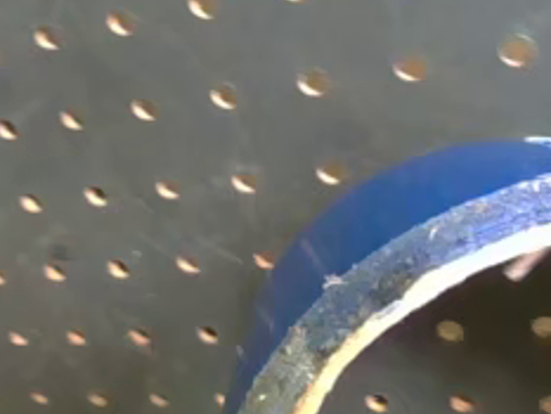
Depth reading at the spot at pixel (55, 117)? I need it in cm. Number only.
17.3
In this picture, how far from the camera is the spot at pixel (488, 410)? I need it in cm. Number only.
17.0
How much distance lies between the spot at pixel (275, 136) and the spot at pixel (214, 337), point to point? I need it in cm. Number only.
5.5
